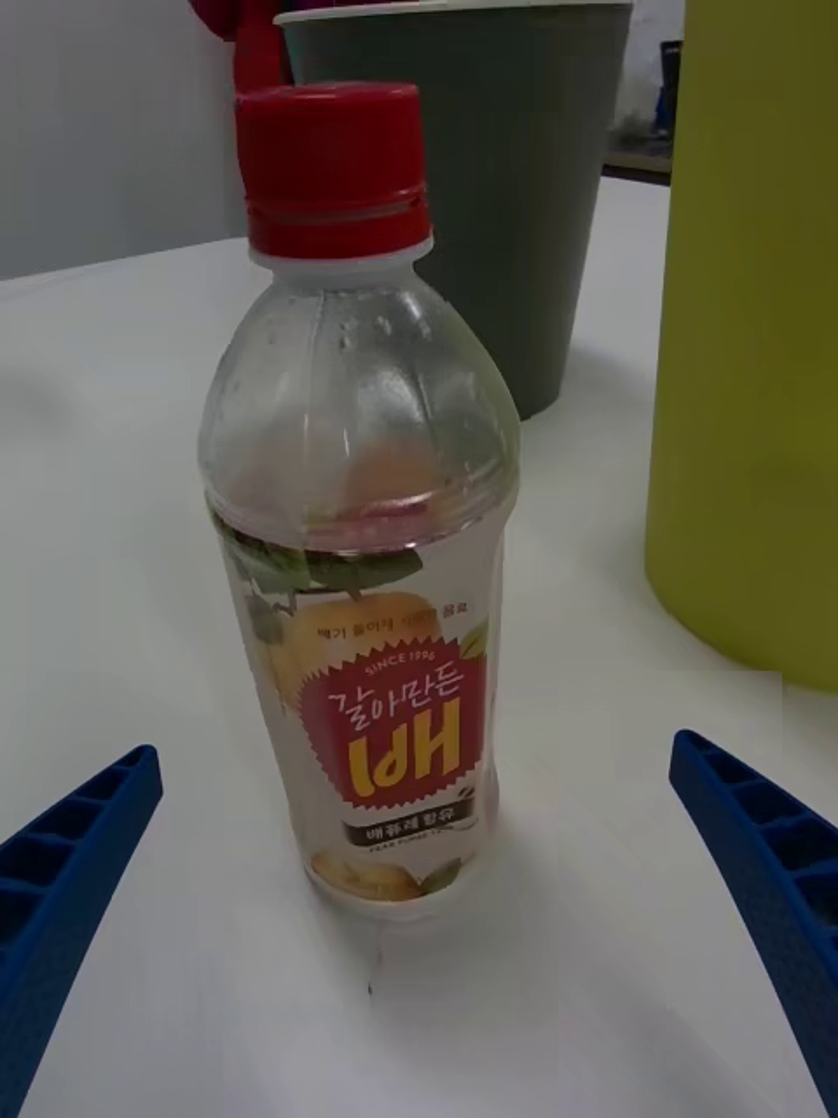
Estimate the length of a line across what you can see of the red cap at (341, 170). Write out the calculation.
Actual size ≈ 2.9 cm
Endpoints: (243, 179), (424, 163)
Size in the image = √((424 − 243)² + (179 − 163)²) = 182 px
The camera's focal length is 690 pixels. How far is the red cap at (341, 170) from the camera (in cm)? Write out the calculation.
Depth = focal length × actual size / size in the image = 690 × 2.9 / 182 = 11.0 cm
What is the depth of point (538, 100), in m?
0.339
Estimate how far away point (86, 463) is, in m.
0.435
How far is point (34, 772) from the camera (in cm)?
24.2
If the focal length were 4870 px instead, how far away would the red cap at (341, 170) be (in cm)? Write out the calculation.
Depth = focal length × actual size / size in the image = 4870 × 2.9 / 182 = 77.6 cm
